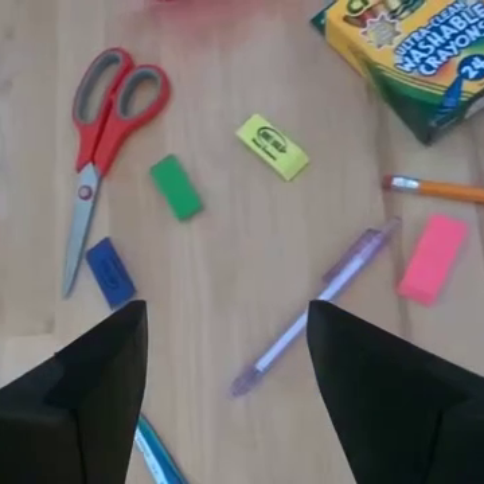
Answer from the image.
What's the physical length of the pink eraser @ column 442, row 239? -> 0.050 m.
